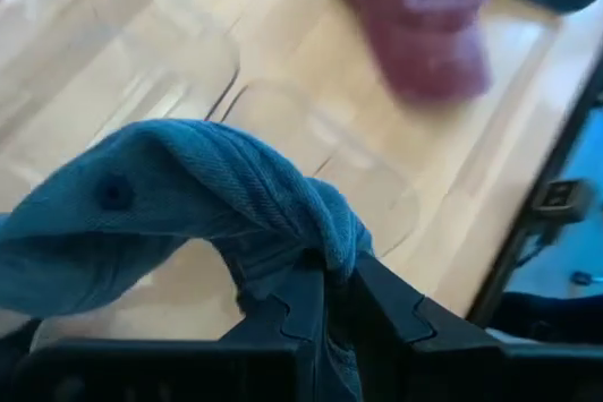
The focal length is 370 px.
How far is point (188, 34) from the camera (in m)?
0.369
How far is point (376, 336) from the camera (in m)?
0.066
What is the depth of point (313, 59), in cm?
40.2
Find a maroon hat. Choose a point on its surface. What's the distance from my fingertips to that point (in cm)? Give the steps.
Where the fingertips would meet: at (321, 266), depth ≈ 11.0 cm
Maroon hat: at (424, 35), depth ≈ 39.1 cm
Ahead = object depth − fingertip depth = 39.1 − 11.0 = 28.1 cm
Right of the fingertips ≈ 13.6 cm
Down from the fingertips ≈ -19.8 cm
Straight-line distance = √(ahead² + right² + down²) = √(28.1² + 13.6² + (-19.8)²) = 37.0 cm
